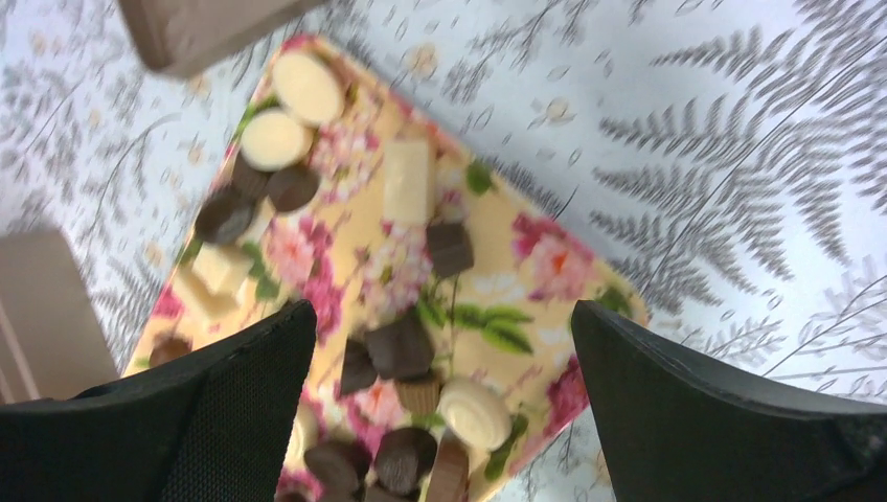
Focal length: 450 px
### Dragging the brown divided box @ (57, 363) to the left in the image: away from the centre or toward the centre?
Away from the centre.

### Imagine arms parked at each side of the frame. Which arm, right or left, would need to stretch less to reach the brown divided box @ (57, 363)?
Left.

